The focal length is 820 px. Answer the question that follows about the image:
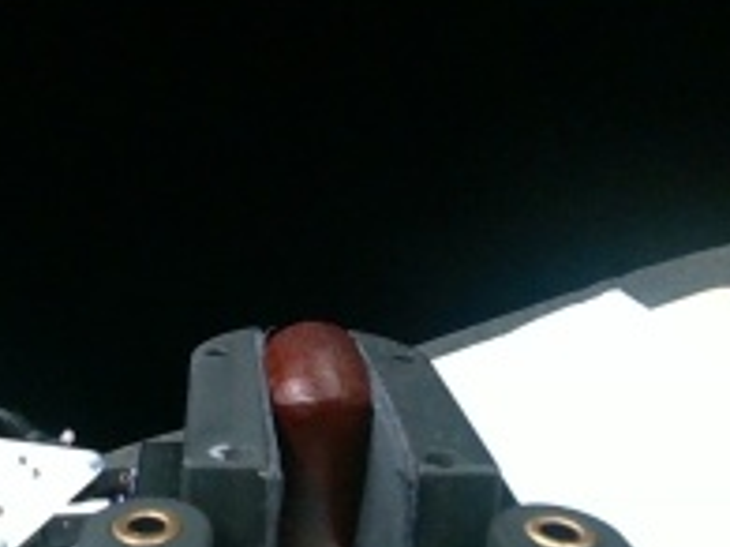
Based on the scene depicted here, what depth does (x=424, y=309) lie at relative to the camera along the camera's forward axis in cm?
124.6

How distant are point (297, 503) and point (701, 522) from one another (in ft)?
1.191

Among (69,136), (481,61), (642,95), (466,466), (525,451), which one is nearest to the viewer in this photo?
(466,466)

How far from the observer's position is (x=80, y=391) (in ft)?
3.456

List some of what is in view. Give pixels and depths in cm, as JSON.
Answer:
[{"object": "wooden-handled utensil", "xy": [316, 402], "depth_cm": 8.9}]

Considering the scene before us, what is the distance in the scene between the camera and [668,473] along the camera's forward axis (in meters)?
0.431

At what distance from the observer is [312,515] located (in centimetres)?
9.2

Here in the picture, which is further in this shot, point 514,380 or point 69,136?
point 69,136

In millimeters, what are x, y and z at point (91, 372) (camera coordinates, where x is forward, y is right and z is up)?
(1048, -366, -132)

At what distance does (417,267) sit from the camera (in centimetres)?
120.6

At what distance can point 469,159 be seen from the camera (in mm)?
1164

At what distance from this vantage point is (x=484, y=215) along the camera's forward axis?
1.218 m

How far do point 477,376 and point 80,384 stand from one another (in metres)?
0.711

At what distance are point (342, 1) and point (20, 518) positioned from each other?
82.4cm

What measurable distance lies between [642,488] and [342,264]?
75.1cm

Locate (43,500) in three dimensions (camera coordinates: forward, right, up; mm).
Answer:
(288, -121, -85)

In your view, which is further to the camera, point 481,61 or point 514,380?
point 481,61

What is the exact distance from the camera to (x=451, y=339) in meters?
1.275
